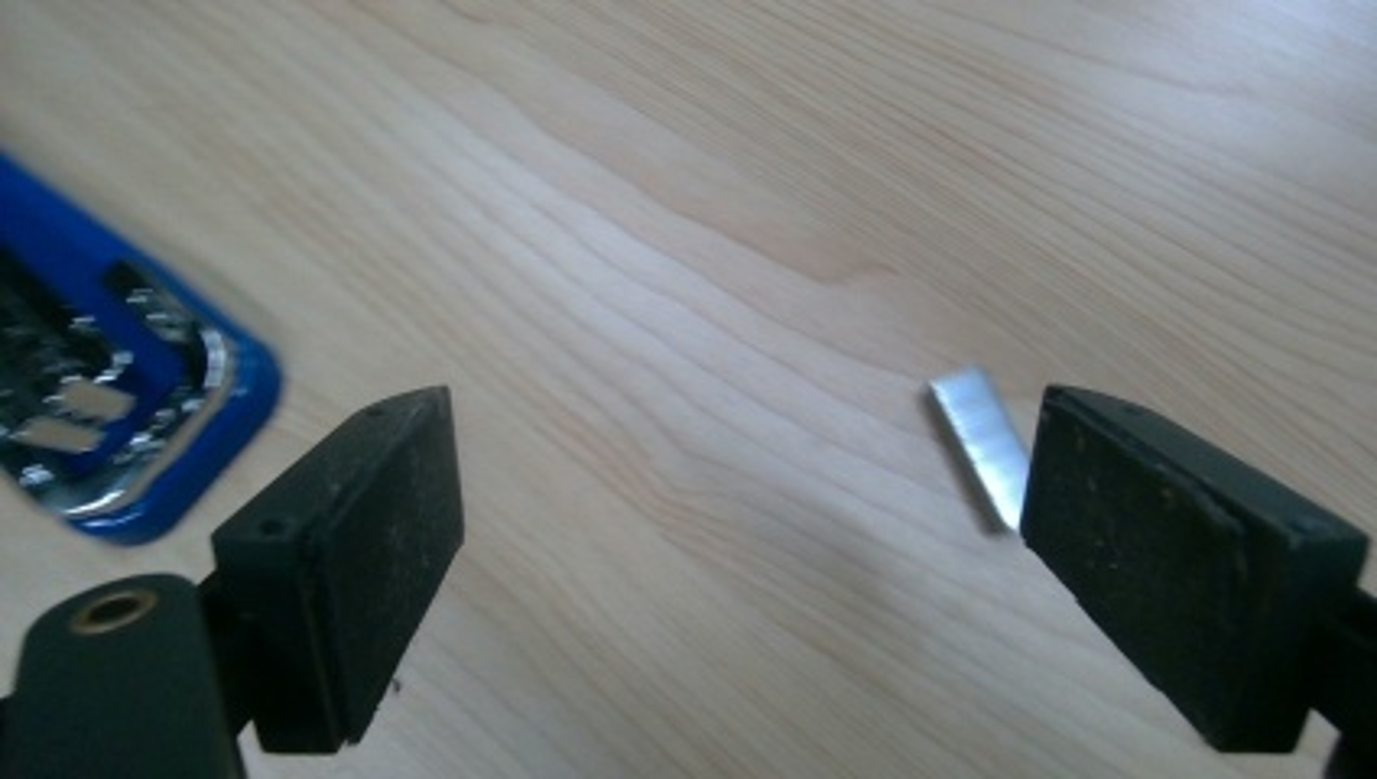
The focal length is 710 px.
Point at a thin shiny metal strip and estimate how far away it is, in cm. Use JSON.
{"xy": [972, 413], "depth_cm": 15.6}
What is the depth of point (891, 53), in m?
0.192
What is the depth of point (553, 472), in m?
0.165
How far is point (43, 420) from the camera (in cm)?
15.4
